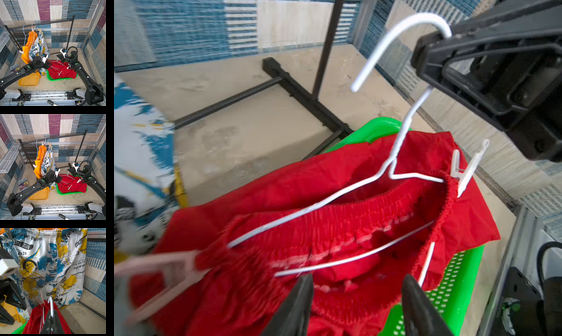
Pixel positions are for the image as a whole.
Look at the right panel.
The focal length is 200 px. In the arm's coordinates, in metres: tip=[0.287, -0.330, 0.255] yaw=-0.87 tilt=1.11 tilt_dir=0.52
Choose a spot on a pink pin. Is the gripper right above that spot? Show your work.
Pink pin: pixel (172, 262)
Where the gripper would land: (299, 292)
Gap right in the picture ≈ -0.110 m
Gap up in the picture ≈ 0.011 m
Picture right, in the arm's axes = (cos(yaw), sin(yaw)) = (cos(-0.87), sin(-0.87)) = (0.645, -0.764)
Picture up, in the arm's axes = (-sin(yaw), cos(yaw)) = (0.764, 0.645)
Move = gap right × picture right + gap up × picture up = -0.110 × (0.645, -0.764) + 0.011 × (0.764, 0.645) = (-0.063, 0.091) m
Target = tip + move = (0.287, -0.330) + (-0.063, 0.091) = (0.224, -0.239) m
Distance to move = √((-0.063)² + 0.091²) = 0.111 m
Lined up (within 0.02 m)? 0.111 ≥ 0.02, so no
